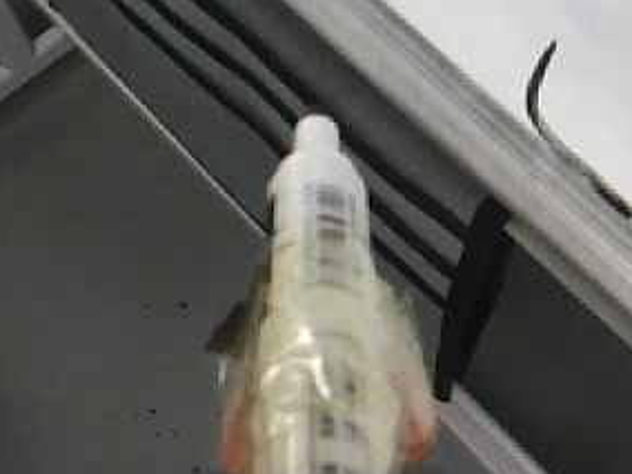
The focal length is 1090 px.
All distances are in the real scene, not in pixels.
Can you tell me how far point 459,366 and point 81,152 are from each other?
0.758 m

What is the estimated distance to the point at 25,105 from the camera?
1.244 m

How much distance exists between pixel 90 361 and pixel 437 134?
2.993 feet

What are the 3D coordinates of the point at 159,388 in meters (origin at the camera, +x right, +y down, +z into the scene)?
(-0.163, 0.157, 1.130)

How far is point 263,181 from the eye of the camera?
1.956ft

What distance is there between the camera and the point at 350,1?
0.298m

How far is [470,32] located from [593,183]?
0.161 ft

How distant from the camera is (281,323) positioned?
0.405 ft

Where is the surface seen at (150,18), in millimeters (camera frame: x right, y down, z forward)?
(-82, -108, 542)

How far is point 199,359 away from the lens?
113.9cm

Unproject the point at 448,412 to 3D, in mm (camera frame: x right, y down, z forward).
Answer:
(80, 106, 655)

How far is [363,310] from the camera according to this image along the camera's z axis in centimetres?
12.7

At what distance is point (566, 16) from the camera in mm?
258

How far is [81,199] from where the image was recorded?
120.9 cm

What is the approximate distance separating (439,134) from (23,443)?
0.927 metres

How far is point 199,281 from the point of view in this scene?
1.169 meters
